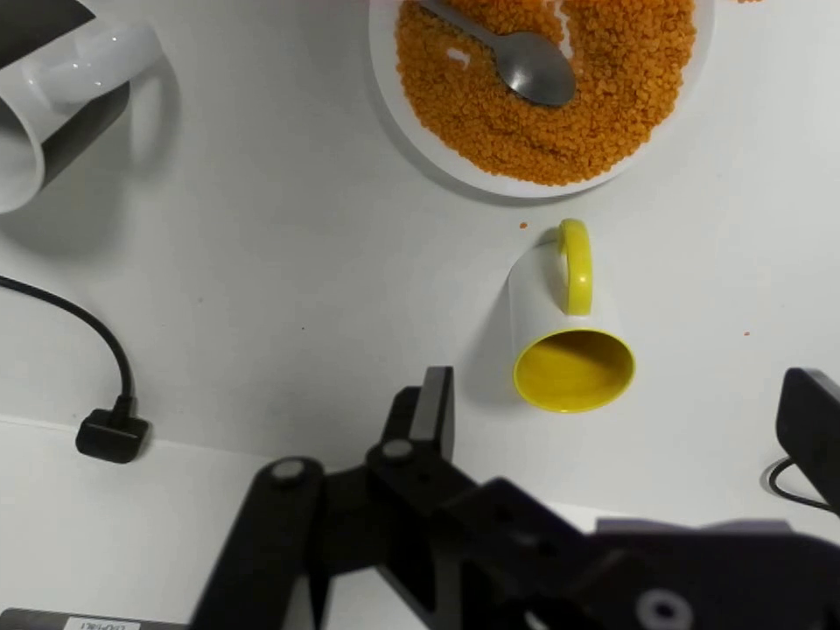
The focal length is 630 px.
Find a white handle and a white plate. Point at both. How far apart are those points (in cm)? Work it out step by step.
White handle: pixel (122, 51), depth ~ 29.6 cm
White plate: pixel (510, 186), depth ~ 39.4 cm
Difference in the image plane ~ 18.7 cm
Depth difference = 39.4 - 29.6 = 9.8 cm
Total distance = sqrt(difference in the image plane**2 + depth difference**2) = sqrt(18.7**2 + 9.8**2) = 21.1 cm
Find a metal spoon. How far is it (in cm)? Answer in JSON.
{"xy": [534, 66], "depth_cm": 35.2}
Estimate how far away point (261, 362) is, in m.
0.531
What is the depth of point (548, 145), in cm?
37.7
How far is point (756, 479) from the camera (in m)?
0.660
